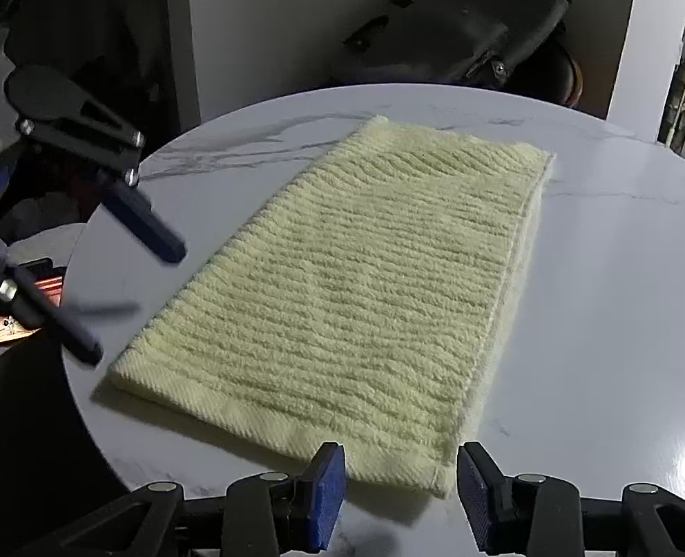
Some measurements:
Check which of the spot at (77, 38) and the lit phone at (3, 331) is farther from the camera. spot at (77, 38)
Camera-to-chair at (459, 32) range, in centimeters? 82.0
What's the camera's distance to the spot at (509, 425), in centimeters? 20.4
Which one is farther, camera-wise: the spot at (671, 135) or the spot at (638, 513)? spot at (671, 135)
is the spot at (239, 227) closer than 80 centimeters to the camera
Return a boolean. True
